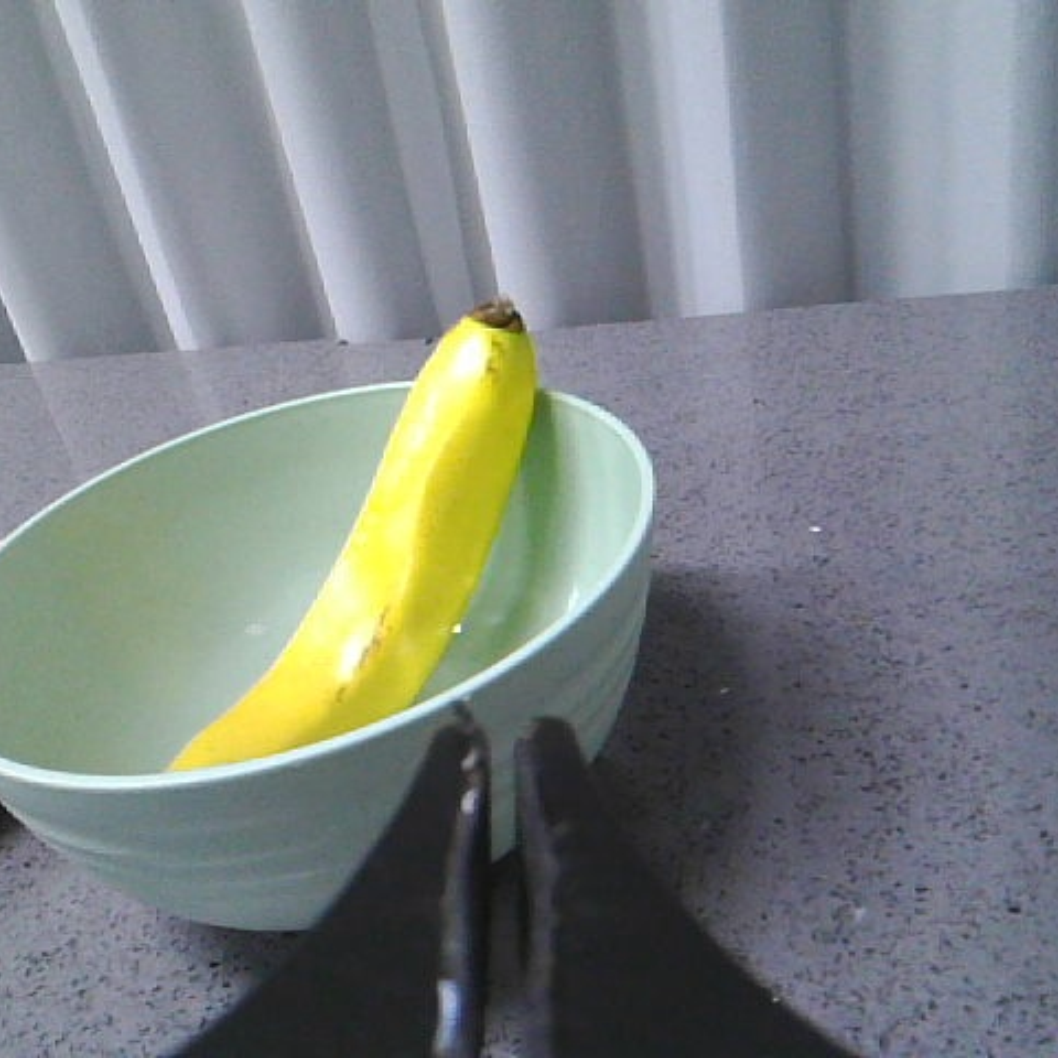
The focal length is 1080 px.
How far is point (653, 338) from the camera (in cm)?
63.7
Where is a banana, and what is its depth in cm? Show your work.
Location: (373, 633)
Endpoints: (347, 539), (464, 614)
Size in the image = √((464 - 347)² + (614 - 539)²) = 139 px
Real size ≈ 4.4 cm
Depth = focal length · real size / size in the image = 1080 · 4.4 / 139 = 34.2 cm
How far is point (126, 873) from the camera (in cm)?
23.8
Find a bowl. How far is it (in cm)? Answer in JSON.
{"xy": [128, 611], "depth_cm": 36.2}
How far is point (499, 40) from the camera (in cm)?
61.0
